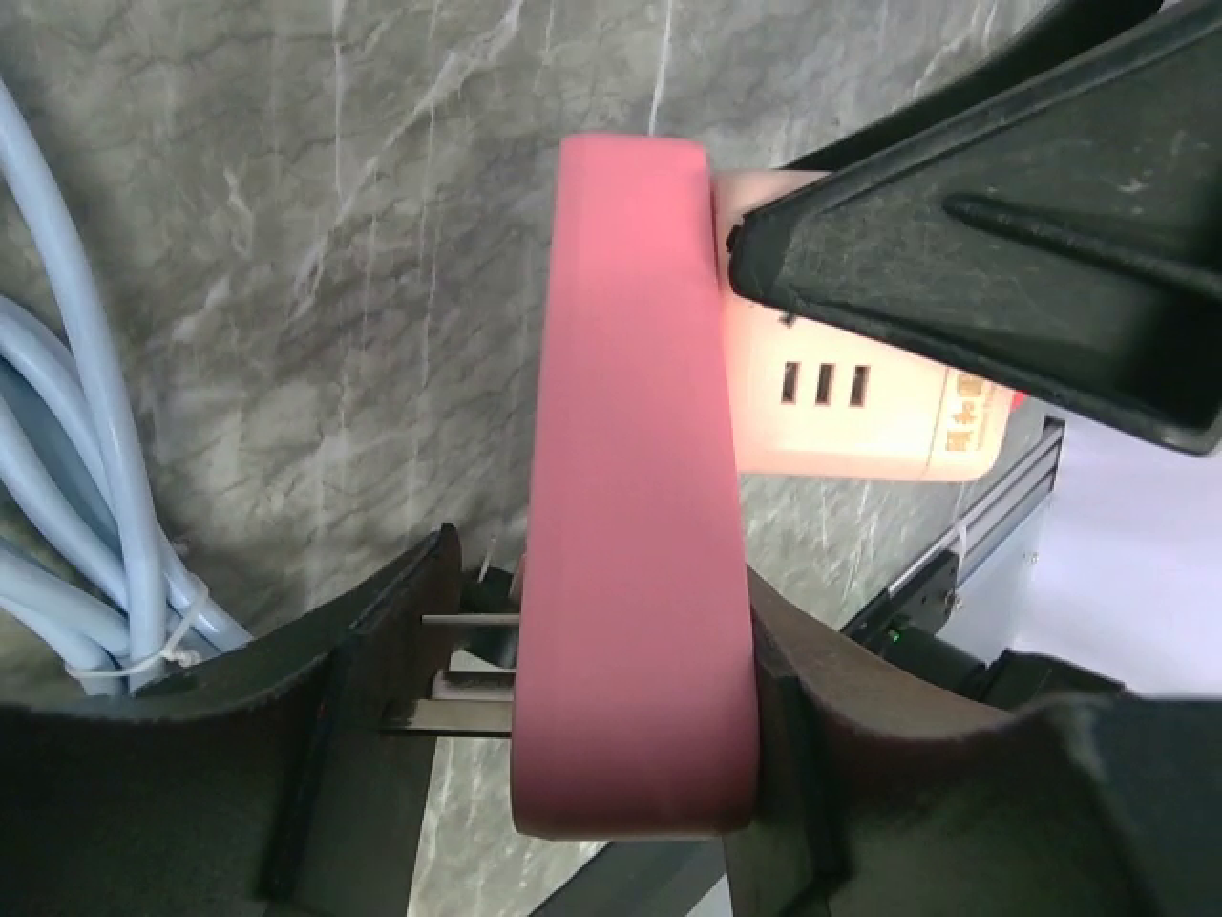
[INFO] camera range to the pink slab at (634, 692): 9.2 centimeters.
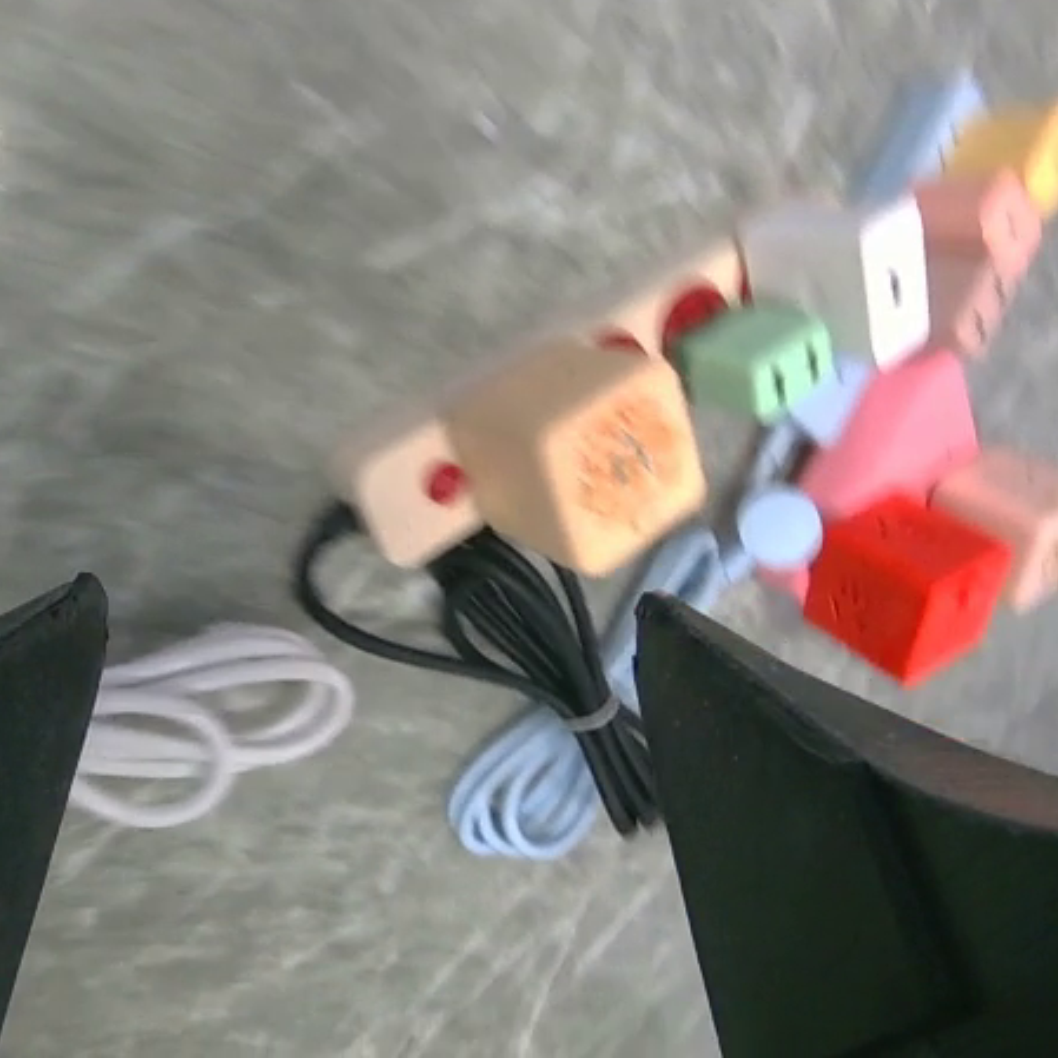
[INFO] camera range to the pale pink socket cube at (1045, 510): 42.6 centimeters.
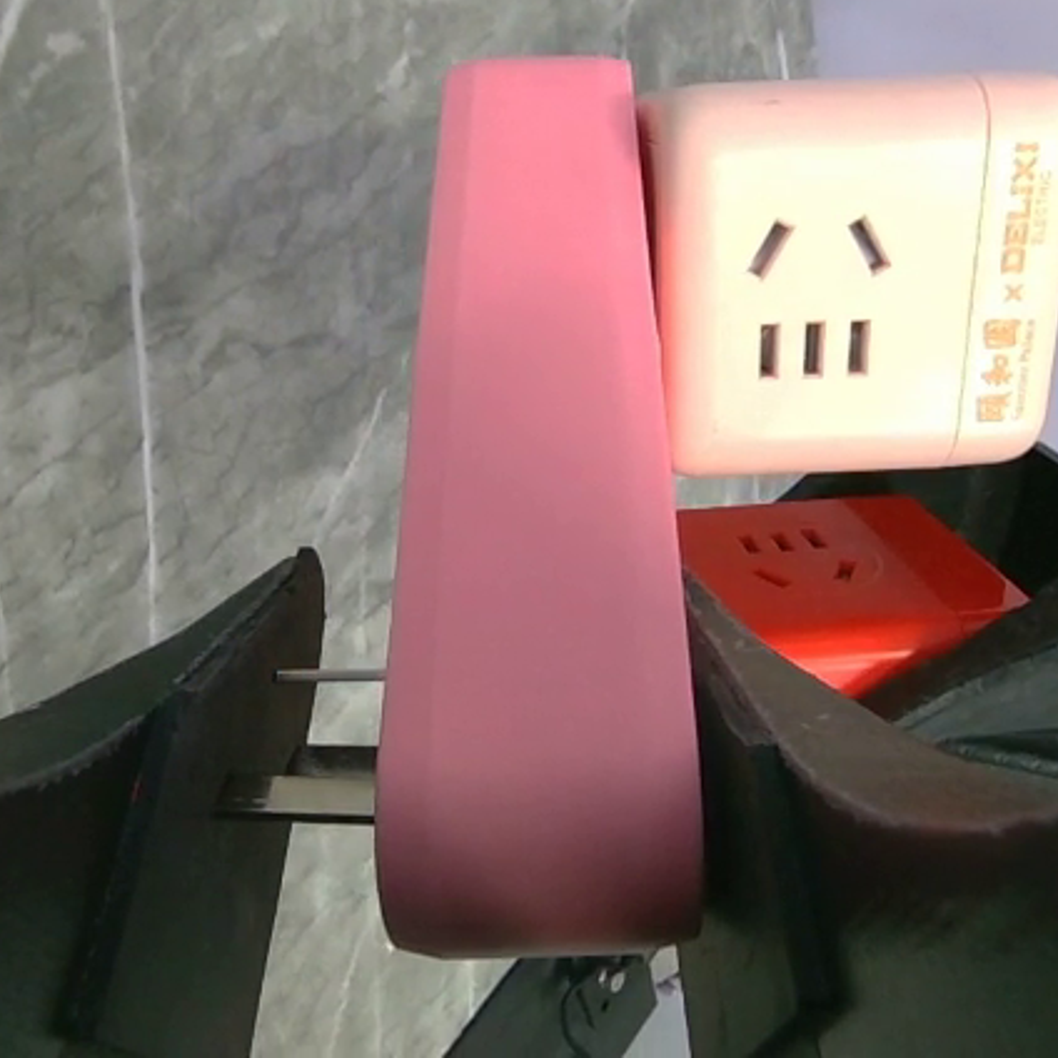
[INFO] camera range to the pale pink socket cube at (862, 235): 13.4 centimeters.
